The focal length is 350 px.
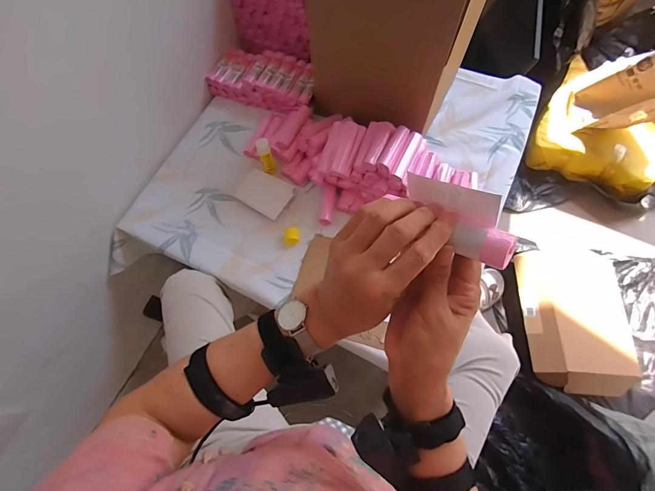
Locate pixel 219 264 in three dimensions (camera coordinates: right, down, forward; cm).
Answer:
(-23.3, 4.1, 75.3)

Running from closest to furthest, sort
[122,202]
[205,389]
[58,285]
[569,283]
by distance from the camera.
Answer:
1. [205,389]
2. [58,285]
3. [122,202]
4. [569,283]

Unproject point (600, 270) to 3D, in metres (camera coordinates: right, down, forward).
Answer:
(0.942, 0.087, 1.199)

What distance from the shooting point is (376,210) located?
281mm

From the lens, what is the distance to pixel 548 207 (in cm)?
130.5

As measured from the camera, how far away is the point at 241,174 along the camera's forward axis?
2.737ft

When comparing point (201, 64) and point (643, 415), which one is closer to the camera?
point (201, 64)

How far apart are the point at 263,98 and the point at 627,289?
1323mm

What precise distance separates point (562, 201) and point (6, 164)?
1.575 meters

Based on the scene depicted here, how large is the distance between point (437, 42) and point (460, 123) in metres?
0.265

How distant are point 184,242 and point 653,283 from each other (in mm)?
1504

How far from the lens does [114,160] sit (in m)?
0.730

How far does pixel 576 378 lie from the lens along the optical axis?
0.967 metres

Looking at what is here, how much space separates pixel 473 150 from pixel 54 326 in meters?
1.030

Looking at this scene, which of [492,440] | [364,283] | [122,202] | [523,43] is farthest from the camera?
[523,43]

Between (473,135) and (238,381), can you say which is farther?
(473,135)

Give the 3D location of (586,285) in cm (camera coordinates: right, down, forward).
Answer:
(87.8, 13.5, 118.0)

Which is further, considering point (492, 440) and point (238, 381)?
point (492, 440)

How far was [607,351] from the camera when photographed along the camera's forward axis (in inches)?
39.27

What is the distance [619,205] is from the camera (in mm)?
1266

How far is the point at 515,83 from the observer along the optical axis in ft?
2.995

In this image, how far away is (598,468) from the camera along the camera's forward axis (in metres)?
0.926

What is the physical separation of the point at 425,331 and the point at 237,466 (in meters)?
0.206
